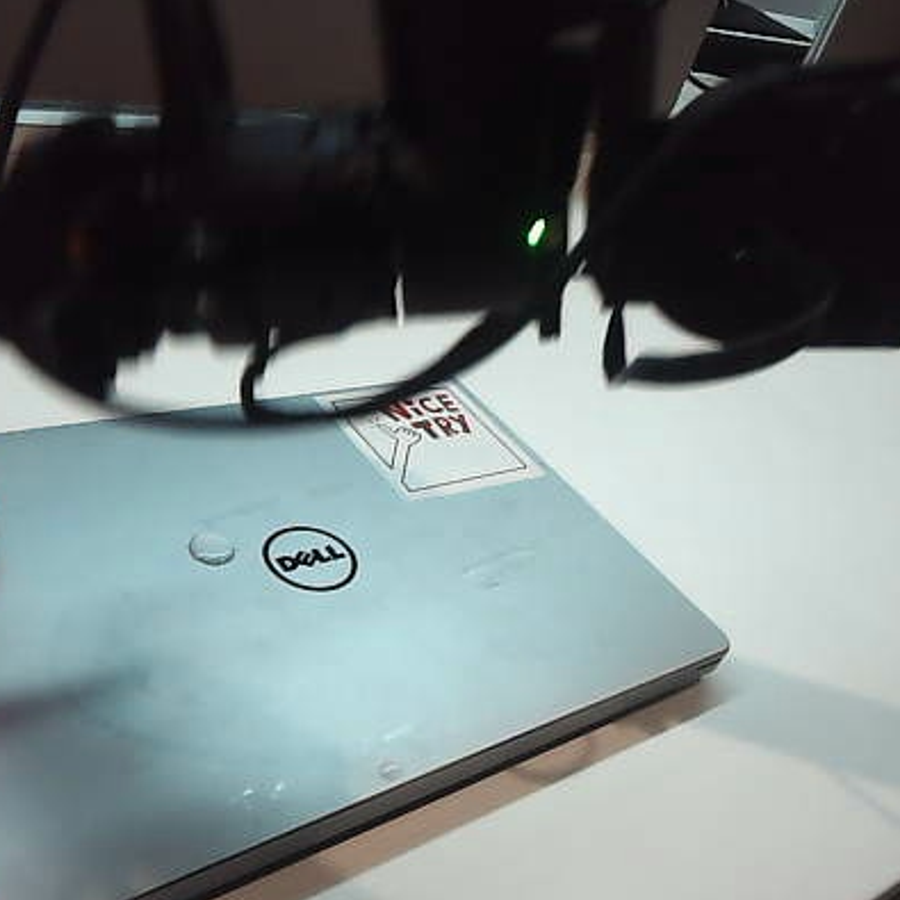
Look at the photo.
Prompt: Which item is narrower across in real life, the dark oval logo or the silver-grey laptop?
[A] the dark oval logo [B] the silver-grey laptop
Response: A

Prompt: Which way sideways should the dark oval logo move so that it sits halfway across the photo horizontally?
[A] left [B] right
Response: B

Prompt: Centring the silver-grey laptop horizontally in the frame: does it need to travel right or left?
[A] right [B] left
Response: A

